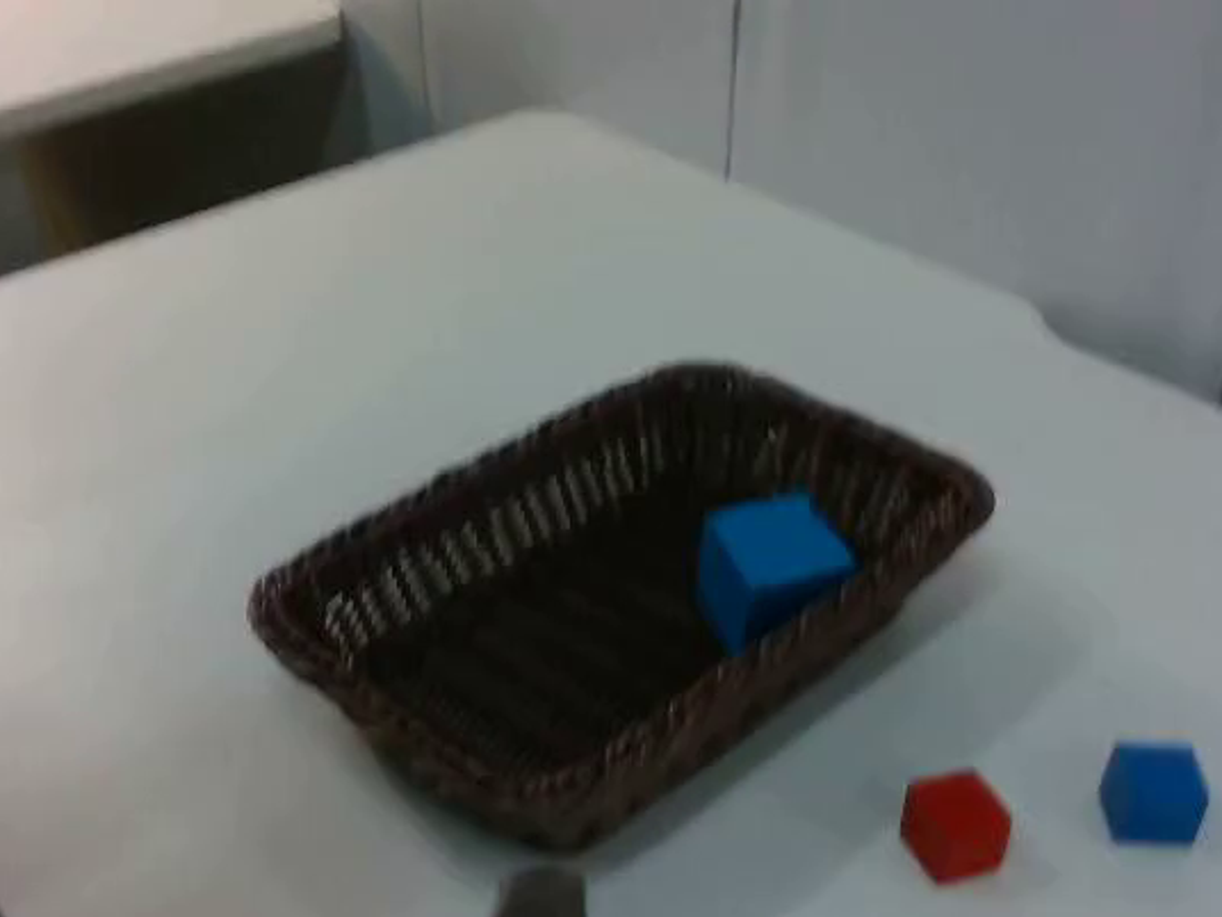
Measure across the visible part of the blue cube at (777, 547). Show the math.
True size ≈ 6.8 cm
Endpoints: (698, 601), (824, 516)
Apparent size = sqrt((824 - 698)^2 + (601 - 516)^2) = 152 px
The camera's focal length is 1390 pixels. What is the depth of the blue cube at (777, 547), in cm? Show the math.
Distance from the camera = focal length * true size / apparent size = 1390 * 6.8 / 152 = 62.2 cm
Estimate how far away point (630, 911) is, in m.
0.524
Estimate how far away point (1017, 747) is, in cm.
58.6
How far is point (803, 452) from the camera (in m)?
0.677
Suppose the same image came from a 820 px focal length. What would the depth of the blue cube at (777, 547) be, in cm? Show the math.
Distance from the camera = focal length * true size / apparent size = 820 * 6.8 / 152 = 36.7 cm
